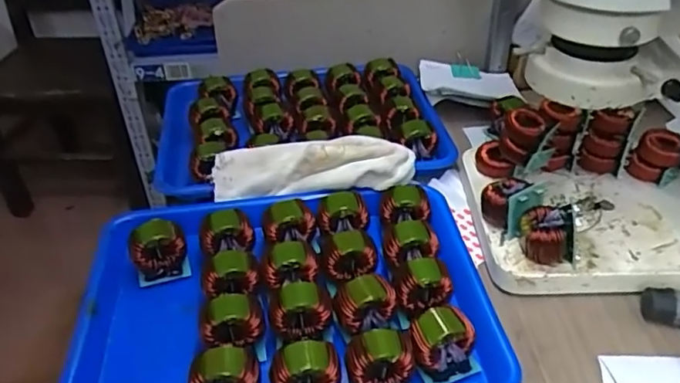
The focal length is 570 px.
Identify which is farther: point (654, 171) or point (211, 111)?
point (211, 111)

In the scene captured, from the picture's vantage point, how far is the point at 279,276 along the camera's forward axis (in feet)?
1.564

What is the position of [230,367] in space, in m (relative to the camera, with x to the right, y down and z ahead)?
(-0.076, 0.122, 0.397)

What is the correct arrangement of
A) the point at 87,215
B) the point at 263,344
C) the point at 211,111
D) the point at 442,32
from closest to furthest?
the point at 263,344
the point at 211,111
the point at 442,32
the point at 87,215

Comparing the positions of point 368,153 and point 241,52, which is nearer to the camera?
point 368,153

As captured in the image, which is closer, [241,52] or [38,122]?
[241,52]

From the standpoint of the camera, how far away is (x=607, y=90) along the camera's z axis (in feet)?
1.406

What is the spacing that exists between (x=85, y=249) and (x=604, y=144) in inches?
69.96

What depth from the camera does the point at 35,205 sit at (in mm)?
1926

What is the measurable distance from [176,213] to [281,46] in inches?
17.77

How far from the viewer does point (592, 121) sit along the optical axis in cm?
56.8

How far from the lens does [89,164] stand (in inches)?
70.55

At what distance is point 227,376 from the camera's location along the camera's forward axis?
38.8 cm

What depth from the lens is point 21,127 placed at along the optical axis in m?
1.675

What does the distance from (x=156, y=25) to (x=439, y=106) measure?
1.280 metres

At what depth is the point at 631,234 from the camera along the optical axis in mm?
526

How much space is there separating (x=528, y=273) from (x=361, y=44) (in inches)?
19.92

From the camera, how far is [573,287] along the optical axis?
19.59 inches

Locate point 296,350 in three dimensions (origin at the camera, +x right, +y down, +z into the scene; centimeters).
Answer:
(-3.1, 11.3, 40.5)

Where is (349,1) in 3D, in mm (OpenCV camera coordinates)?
(13, -254, 759)

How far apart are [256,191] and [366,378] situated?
0.242m

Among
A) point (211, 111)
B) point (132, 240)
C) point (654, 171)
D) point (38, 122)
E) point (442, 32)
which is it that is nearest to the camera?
point (132, 240)

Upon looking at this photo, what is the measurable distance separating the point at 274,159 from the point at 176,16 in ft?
4.290
